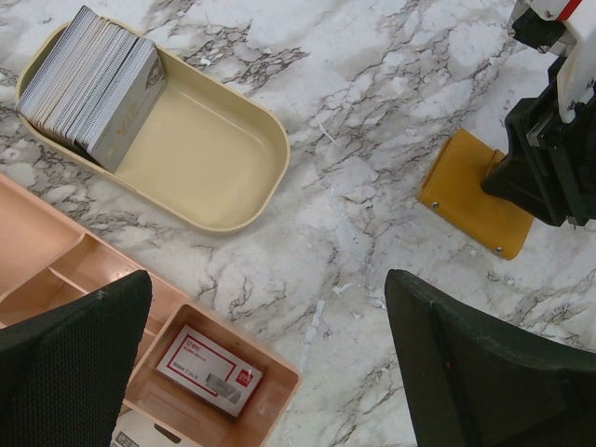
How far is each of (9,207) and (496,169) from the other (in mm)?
365

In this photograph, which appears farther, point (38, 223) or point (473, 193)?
point (473, 193)

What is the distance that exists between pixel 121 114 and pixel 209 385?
0.655 feet

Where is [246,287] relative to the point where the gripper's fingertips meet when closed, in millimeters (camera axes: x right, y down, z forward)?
(-30, 30, 172)

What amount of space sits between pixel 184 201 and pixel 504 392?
0.918 feet

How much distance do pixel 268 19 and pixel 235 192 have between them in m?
0.16

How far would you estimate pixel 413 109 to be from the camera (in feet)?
1.24

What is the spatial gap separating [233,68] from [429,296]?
29.3 centimetres

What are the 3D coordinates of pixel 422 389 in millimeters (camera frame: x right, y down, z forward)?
(35, 47, 113)

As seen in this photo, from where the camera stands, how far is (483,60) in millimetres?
402

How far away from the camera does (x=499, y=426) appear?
0.241 feet

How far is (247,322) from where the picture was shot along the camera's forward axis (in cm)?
31.7

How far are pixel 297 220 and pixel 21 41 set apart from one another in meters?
0.26

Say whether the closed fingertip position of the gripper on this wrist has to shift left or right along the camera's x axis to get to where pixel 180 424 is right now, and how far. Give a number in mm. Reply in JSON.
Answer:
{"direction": "left", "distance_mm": 57}

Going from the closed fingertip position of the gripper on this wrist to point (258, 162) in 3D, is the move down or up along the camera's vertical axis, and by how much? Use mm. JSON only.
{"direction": "up", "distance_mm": 71}

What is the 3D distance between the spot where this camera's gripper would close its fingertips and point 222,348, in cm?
16.8

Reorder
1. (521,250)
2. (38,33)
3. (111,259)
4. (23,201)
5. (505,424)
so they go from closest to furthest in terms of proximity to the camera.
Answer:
(505,424) < (23,201) < (111,259) < (38,33) < (521,250)

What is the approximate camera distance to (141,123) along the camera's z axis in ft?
1.02

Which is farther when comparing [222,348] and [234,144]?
[234,144]

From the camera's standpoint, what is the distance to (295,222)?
0.34 m

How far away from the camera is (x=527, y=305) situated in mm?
373

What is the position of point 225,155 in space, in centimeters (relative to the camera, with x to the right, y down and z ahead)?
(-5.9, -5.6, 33.0)

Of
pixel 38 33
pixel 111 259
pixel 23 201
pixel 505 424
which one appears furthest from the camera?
pixel 38 33

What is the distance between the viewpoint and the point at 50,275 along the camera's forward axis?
24.5 cm

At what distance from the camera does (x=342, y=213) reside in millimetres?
347

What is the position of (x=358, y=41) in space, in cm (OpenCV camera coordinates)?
(5.6, -16.8, 37.5)

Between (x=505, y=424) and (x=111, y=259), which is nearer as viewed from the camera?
(x=505, y=424)
